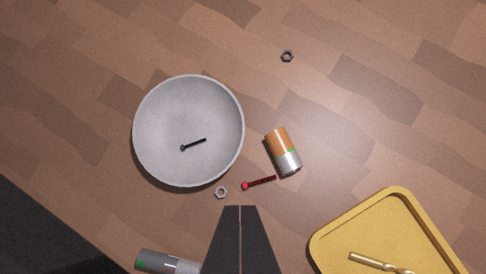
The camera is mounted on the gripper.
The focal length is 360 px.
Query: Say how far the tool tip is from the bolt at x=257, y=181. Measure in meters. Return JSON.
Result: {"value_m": 0.261}
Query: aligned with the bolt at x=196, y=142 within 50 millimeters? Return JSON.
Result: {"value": false}
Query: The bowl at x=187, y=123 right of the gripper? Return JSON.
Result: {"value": false}
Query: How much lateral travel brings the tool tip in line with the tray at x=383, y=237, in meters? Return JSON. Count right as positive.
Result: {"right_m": 0.158}
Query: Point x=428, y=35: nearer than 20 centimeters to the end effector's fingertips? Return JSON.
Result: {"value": false}
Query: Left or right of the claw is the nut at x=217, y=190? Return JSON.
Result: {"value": "left"}
